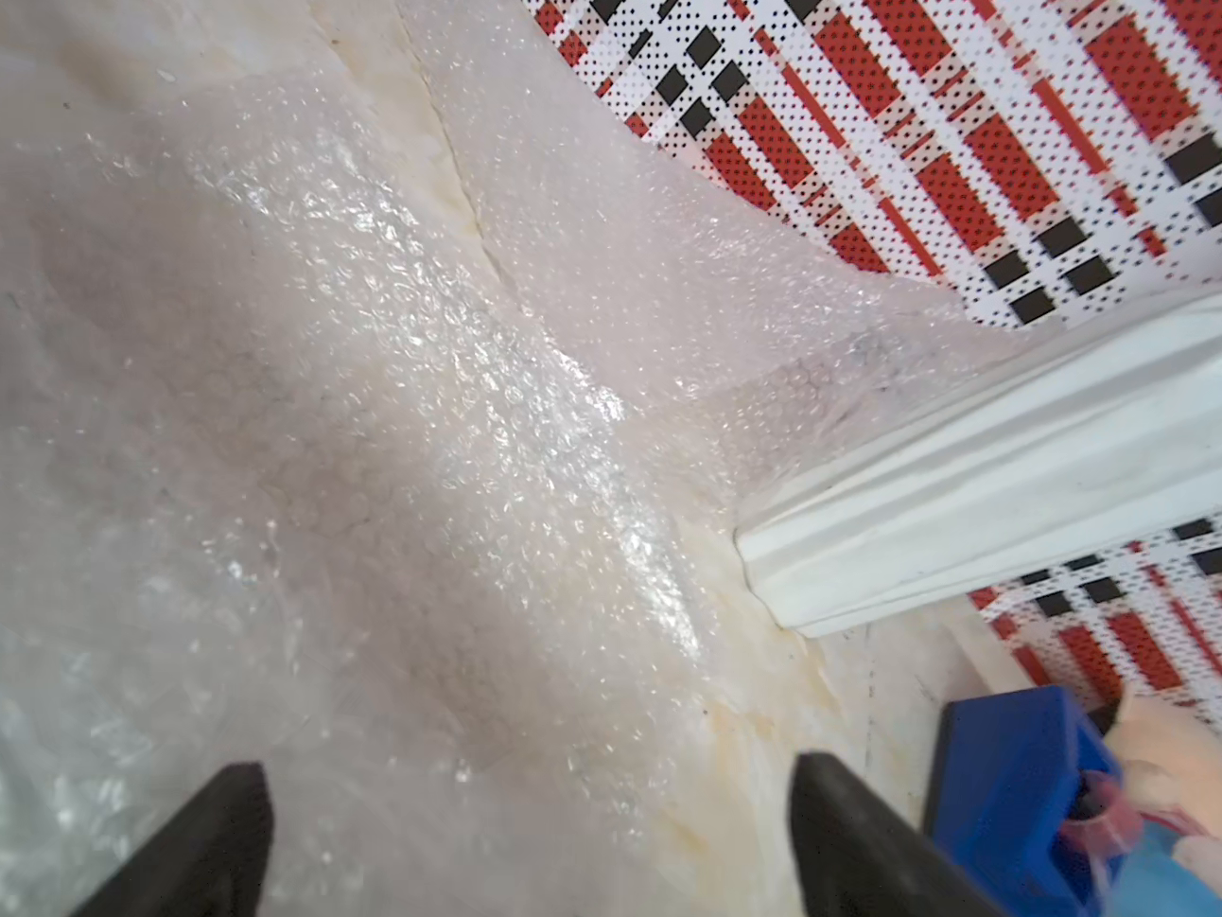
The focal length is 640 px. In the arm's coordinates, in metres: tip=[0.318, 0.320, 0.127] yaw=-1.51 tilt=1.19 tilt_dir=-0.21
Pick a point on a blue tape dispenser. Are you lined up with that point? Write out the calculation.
Blue tape dispenser: pixel (1021, 800)
Where the gripper would land if it went straight down: (286, 877)
Error right in the picture ≈ 0.350 m
Error up in the picture ≈ 0.049 m
Picture right, in the arm's axes = (cos(yaw), sin(yaw)) = (cos(-1.51), sin(-1.51)) = (0.061, -0.998)
Picture up, in the arm's axes = (-sin(yaw), cos(yaw)) = (0.998, 0.061)
Move = error right × picture right + error up × picture up = 0.350 × (0.061, -0.998) + 0.049 × (0.998, 0.061) = (0.070, -0.346) m
New position = tip + move = (0.318, 0.320) + (0.070, -0.346) = (0.388, -0.026) m
Distance to move = √(0.070² + (-0.346)²) = 0.353 m
Lined up (within 0.02 m)? 0.353 ≥ 0.02, so no
